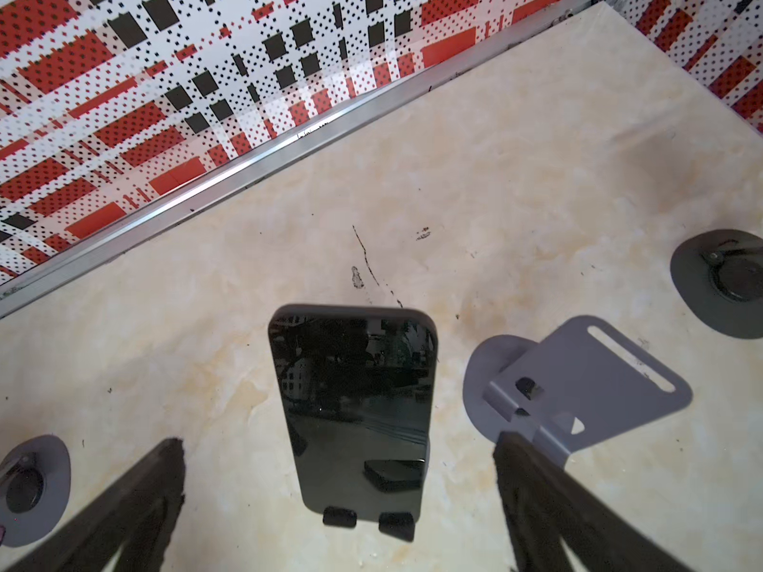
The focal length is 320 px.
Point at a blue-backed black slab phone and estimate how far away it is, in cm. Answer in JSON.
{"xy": [355, 357], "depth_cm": 13.3}
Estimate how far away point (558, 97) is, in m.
0.330
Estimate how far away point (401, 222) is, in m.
0.318
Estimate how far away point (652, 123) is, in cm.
30.6
